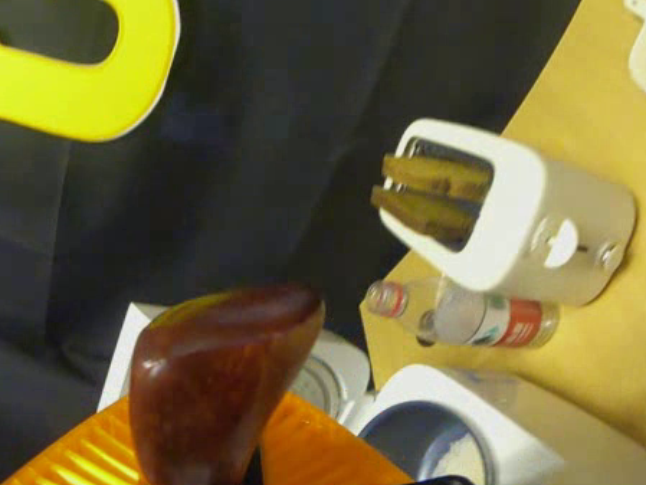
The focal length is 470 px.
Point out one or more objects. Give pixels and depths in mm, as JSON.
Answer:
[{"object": "toaster", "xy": [525, 209], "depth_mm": 315}]

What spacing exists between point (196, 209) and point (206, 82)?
0.669 ft

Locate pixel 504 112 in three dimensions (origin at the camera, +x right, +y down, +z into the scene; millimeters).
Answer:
(257, -185, 578)

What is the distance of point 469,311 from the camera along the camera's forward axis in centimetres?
37.2

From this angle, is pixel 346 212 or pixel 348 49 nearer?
pixel 348 49

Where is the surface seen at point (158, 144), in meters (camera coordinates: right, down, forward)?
(-0.208, -0.141, 0.553)

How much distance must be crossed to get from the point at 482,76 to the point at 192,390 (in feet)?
1.924

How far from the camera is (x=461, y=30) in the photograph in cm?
49.9

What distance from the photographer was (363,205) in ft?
2.139

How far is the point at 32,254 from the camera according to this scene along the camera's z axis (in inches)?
24.72

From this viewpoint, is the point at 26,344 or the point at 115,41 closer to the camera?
the point at 115,41

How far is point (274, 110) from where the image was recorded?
1.789 feet

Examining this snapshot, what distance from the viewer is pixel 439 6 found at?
47.6 cm

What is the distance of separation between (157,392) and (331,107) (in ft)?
1.734

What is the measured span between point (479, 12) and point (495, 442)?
51.0 cm

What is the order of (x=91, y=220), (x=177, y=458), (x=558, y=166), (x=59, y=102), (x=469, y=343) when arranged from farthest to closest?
(x=91, y=220) → (x=59, y=102) → (x=469, y=343) → (x=558, y=166) → (x=177, y=458)

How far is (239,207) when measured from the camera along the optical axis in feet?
2.065

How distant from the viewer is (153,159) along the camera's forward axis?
1.852 feet
